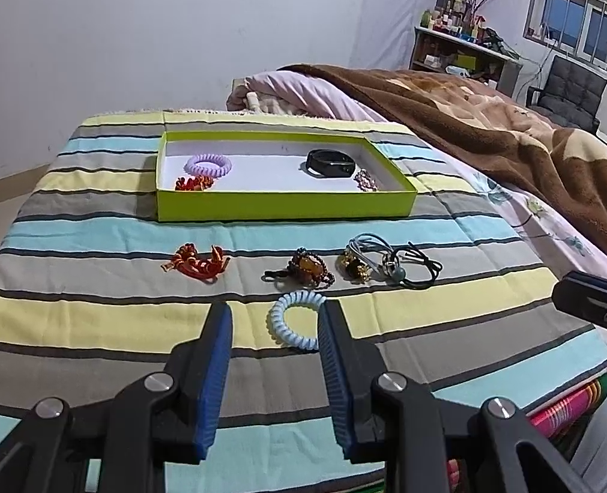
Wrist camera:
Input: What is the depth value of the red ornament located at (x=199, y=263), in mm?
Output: 299
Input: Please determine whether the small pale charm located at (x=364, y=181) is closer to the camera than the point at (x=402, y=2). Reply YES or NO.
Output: YES
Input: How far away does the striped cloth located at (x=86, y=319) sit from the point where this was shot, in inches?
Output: 9.1
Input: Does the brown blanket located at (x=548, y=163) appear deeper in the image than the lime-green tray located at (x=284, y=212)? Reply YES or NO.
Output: YES
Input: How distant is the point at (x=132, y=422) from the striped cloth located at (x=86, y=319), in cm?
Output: 20.7
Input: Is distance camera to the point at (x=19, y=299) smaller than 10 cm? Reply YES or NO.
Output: NO
